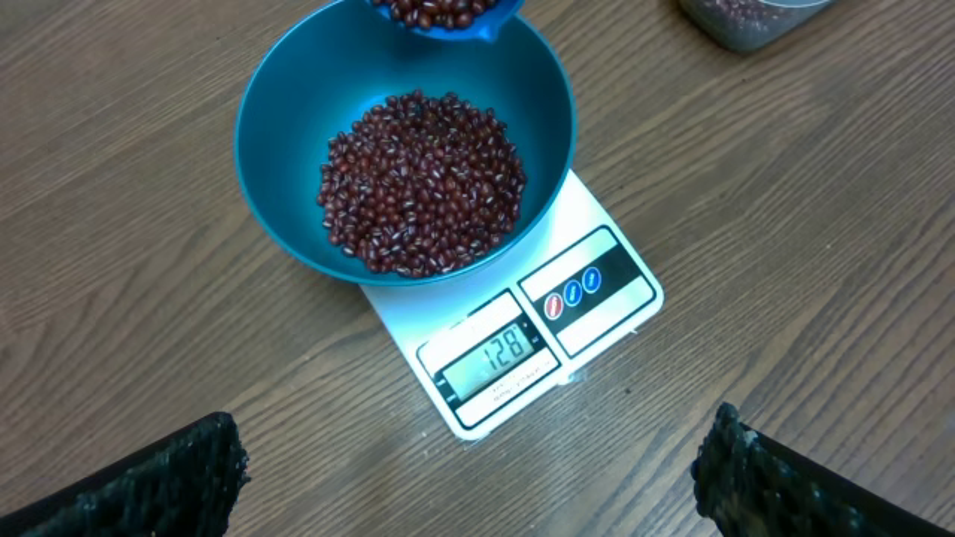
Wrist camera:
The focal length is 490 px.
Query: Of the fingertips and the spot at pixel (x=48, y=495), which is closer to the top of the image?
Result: The fingertips are nearer the top of the image than the spot at pixel (x=48, y=495).
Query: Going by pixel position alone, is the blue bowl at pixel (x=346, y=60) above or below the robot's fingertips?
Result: The blue bowl at pixel (x=346, y=60) appears above the robot's fingertips in the shot.
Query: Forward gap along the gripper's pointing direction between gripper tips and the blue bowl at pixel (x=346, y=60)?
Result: Close to 9.4 in.
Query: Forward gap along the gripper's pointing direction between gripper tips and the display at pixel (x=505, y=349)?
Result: Close to 6.6 in.
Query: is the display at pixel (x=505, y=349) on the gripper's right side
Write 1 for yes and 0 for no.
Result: 1
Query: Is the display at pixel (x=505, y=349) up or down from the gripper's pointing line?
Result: In the gripper's frame, pointing straight at the display at pixel (x=505, y=349) requires the gripper to move down.
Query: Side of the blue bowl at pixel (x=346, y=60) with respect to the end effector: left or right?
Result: Pretty sure it's left.
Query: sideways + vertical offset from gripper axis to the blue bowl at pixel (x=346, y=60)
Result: You'd move 3.1 in to the left and 2.3 in up.
